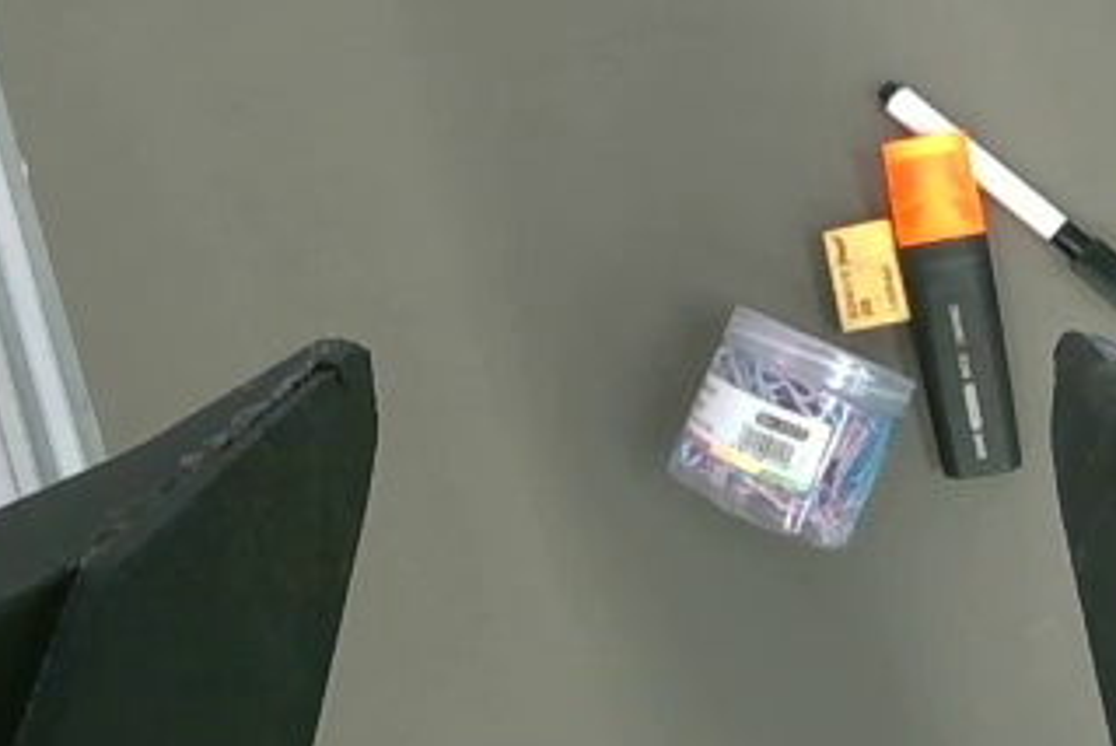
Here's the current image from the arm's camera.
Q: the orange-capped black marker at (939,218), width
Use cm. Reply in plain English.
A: From the image, the width of the orange-capped black marker at (939,218) is estimated at 2.5 cm.
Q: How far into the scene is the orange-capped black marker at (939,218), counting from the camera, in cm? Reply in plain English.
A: The range from the camera to the orange-capped black marker at (939,218) is 41.8 cm.
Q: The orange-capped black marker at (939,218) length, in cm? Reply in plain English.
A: In the real world, the longest dimension of the orange-capped black marker at (939,218) is about 10.3 cm.
